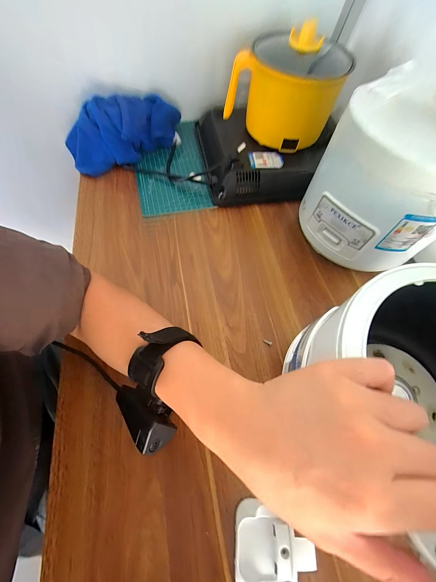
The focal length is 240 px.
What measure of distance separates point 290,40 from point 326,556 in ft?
2.264

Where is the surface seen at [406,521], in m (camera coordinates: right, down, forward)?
(0.087, 0.106, 0.110)

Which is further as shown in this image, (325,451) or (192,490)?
(192,490)

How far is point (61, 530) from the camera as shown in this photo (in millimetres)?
247

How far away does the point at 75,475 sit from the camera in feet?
0.881

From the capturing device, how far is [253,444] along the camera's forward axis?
15.3 centimetres

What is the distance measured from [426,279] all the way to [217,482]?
298 mm

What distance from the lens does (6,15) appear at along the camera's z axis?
1.697 feet

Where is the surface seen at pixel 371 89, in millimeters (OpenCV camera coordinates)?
(196, -258, 307)

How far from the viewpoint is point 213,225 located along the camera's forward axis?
451 mm

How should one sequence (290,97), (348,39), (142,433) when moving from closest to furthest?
(142,433) < (290,97) < (348,39)

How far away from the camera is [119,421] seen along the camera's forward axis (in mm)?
293

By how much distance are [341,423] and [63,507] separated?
0.307 m

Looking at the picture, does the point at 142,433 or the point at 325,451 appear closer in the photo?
the point at 325,451

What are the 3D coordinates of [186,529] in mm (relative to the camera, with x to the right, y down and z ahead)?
(-33, 253, 254)

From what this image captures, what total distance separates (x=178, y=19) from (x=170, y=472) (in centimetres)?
64.9

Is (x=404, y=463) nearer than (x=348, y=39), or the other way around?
(x=404, y=463)

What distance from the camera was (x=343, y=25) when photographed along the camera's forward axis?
49.6 cm

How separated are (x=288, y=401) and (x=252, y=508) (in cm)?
19.2

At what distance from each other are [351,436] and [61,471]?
1.015 ft

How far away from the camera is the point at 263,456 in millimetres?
147

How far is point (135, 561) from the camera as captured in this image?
0.789 feet

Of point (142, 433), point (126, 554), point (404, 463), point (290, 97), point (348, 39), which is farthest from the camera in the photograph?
point (348, 39)
